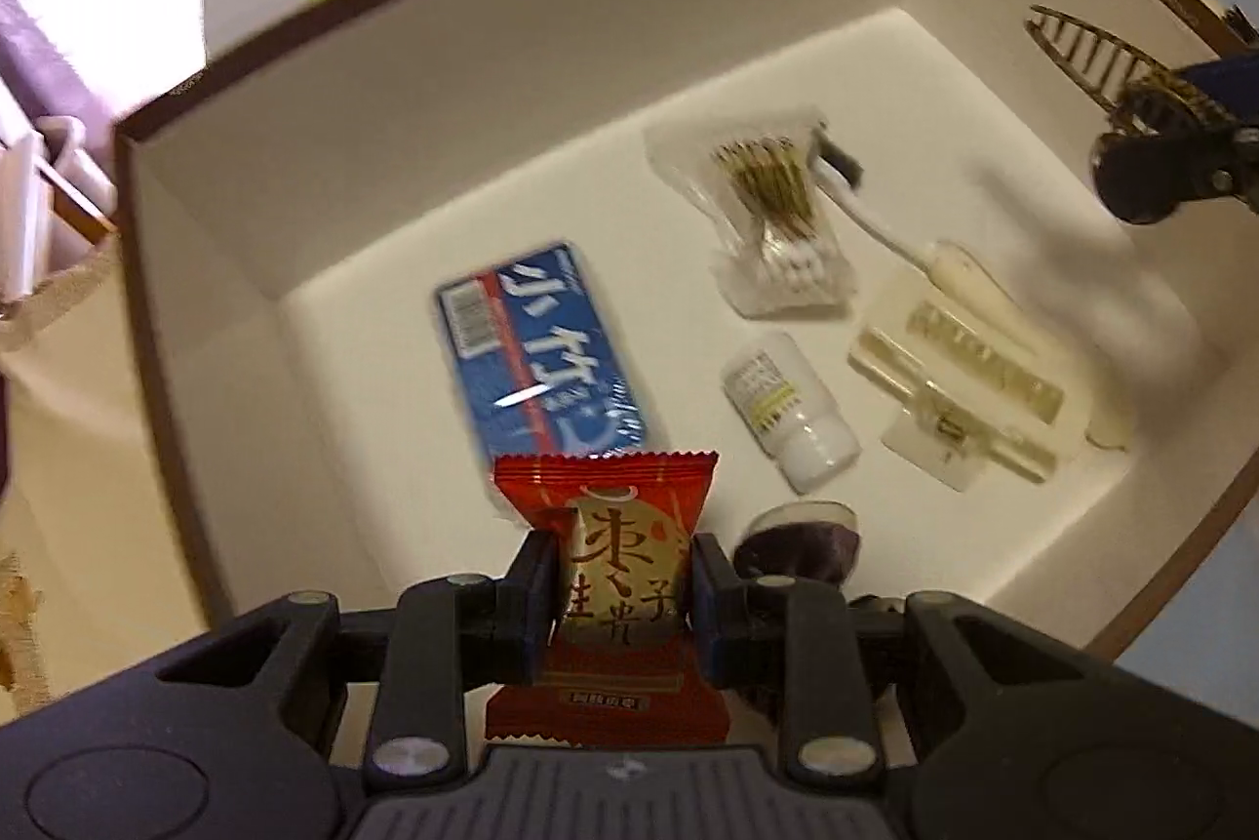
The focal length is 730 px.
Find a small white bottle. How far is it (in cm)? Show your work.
Location: (791, 414)
Opposite edges: (748, 350), (834, 476)
Apparent size = √((834 - 748)² + (476 - 350)²) = 153 px
Real size ≈ 4.7 cm
Depth = focal length · real size / apparent size = 730 · 4.7 / 153 = 22.4 cm
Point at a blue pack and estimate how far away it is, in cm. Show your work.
Location: (537, 358)
Opposite edges: (459, 394), (609, 341)
Apparent size = √((609 - 459)² + (394 - 341)²) = 159 px
Real size ≈ 4.9 cm
Depth = focal length · real size / apparent size = 730 · 4.9 / 159 = 22.5 cm
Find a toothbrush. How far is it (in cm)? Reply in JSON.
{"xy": [974, 286], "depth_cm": 24.3}
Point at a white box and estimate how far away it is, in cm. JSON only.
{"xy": [485, 72], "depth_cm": 23.7}
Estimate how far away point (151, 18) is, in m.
1.067
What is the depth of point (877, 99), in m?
0.297
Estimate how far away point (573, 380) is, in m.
0.221
